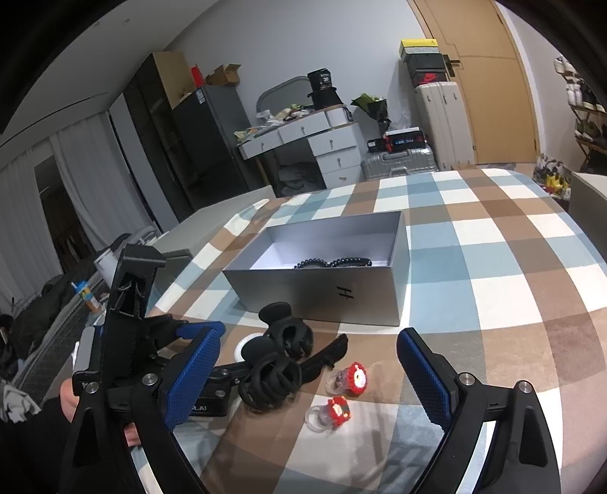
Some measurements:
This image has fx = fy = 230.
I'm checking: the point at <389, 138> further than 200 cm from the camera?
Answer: no
